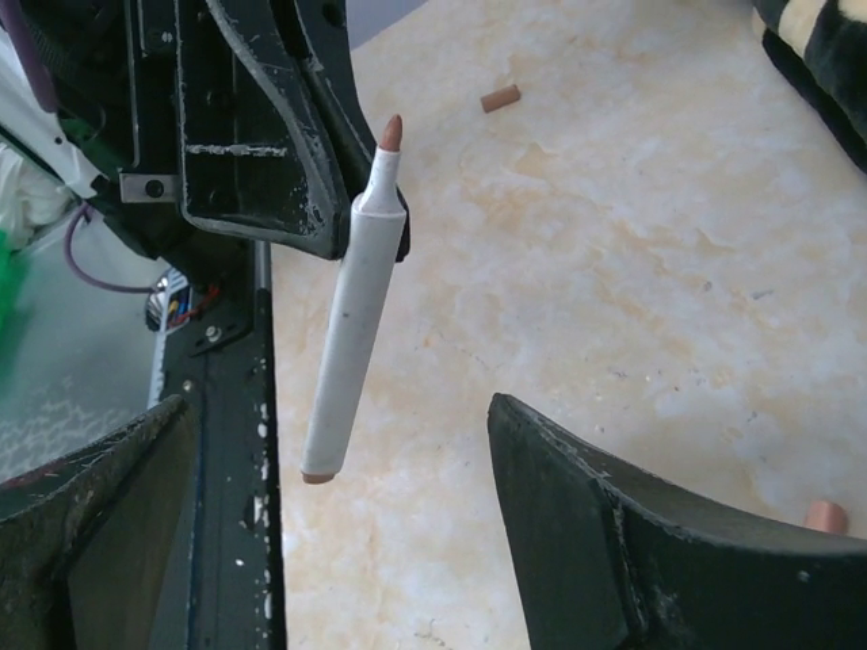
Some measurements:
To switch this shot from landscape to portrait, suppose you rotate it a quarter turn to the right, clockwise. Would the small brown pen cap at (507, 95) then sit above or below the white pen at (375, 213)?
below

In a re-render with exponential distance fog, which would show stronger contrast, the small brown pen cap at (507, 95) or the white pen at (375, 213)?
the white pen

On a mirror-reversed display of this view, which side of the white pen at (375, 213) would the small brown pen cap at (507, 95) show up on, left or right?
left

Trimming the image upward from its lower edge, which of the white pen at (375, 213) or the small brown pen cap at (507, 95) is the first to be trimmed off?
the white pen

